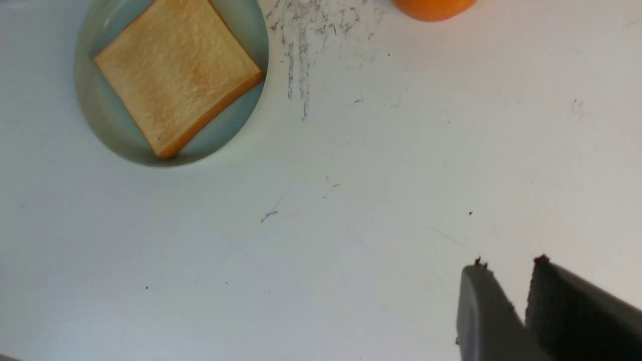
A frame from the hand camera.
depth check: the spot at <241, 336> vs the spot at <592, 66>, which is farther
spot at <241, 336>
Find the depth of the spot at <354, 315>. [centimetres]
36.8
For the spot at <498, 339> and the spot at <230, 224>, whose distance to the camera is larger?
spot at <230, 224>
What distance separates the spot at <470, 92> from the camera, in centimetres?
35.6
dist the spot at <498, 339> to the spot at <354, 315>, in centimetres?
29.6
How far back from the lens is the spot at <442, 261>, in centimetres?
35.5
